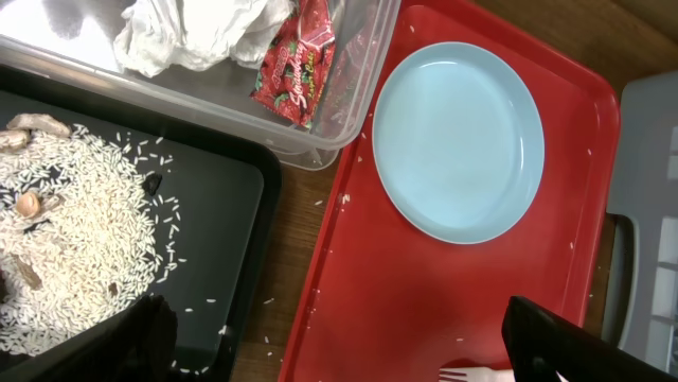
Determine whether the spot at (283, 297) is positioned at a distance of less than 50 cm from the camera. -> yes
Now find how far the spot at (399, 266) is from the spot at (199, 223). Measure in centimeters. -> 17.3 cm or so.
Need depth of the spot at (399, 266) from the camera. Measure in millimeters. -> About 309 mm from the camera.
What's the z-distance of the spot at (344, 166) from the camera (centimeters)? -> Somewhere near 29.5 cm.
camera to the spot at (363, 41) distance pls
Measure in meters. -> Around 0.214 m.
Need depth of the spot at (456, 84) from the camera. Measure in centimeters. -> 33.3 cm from the camera.
